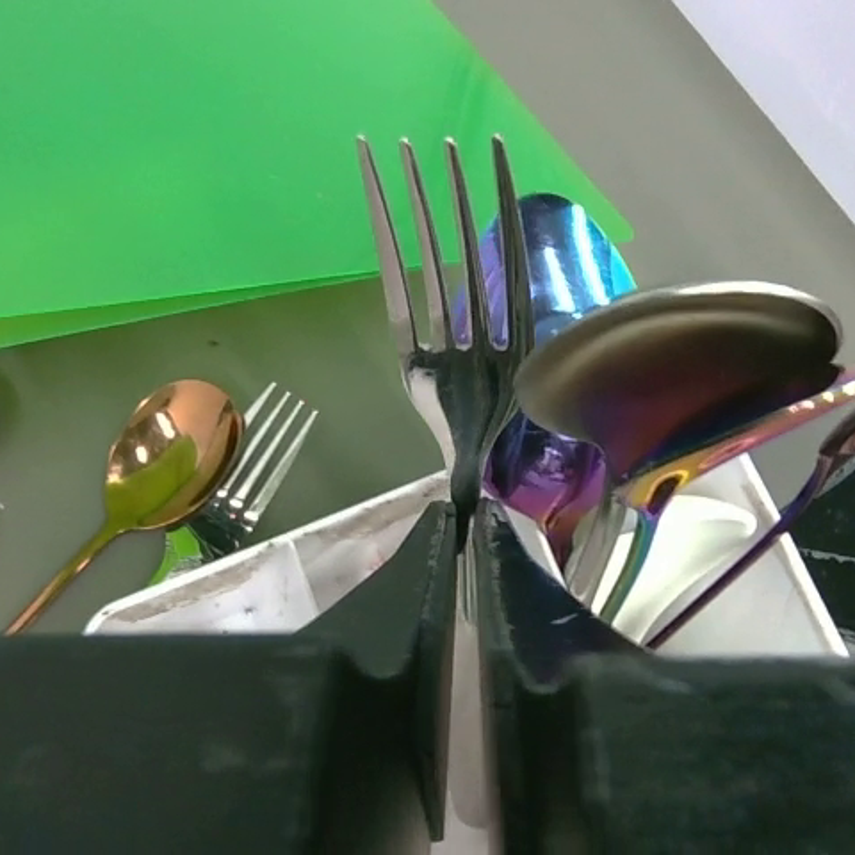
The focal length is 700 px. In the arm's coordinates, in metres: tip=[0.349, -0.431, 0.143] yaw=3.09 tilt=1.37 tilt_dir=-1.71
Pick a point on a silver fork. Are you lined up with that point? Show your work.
Silver fork: at (460, 383)
Where the gripper would land, going straight down: (464, 518)
Offset right in the image ~ -0.010 m
Offset up in the image ~ 0.019 m
Image right, in the arm's axes = (cos(yaw), sin(yaw)) = (cos(3.09), sin(3.09)) = (-0.999, 0.052)
Image up, in the arm's axes = (-sin(yaw), cos(yaw)) = (-0.052, -0.999)
Move = offset right * image right + offset up * image up = -0.010 * (-0.999, 0.052) + 0.019 * (-0.052, -0.999) = (0.009, -0.020) m
Goal = tip + move = (0.349, -0.431) + (0.009, -0.020) = (0.358, -0.451) m
Distance to move = sqrt(0.009**2 + (-0.020)**2) = 0.022 m
Lined up (within 0.02 m)? 0.022 >= 0.02, so no
